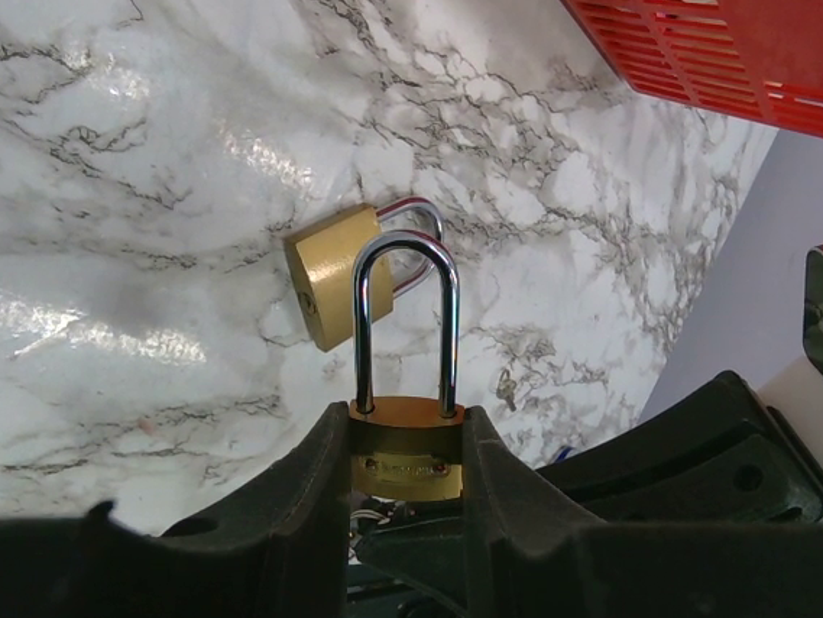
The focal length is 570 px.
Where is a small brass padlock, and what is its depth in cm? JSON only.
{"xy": [404, 436], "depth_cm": 13.7}
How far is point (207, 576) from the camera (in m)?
0.048
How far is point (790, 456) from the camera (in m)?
0.152
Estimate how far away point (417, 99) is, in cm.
30.5
